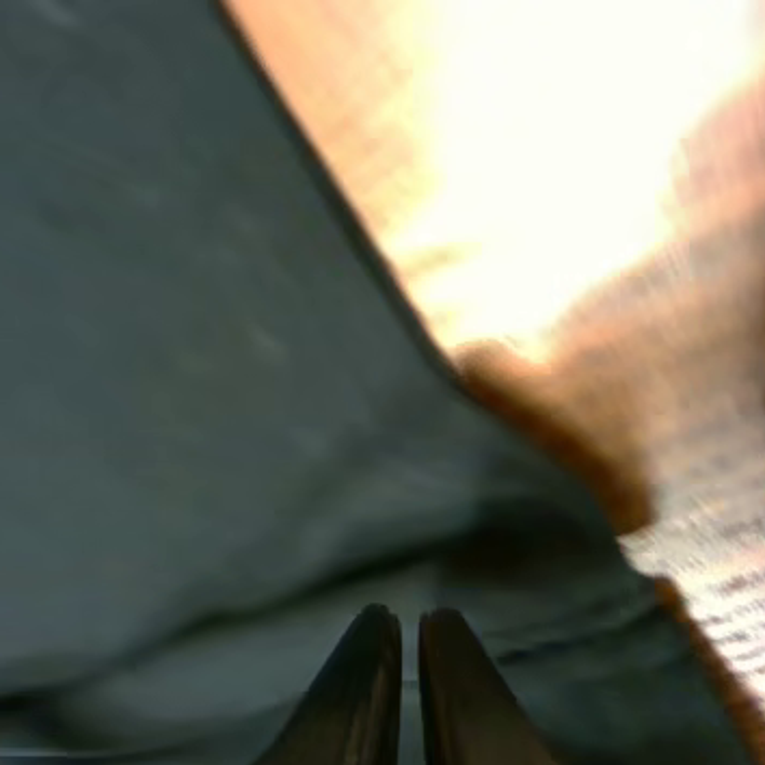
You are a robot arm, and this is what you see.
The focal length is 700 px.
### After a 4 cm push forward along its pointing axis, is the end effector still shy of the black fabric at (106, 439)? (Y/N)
Y

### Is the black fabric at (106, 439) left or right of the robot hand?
Left!

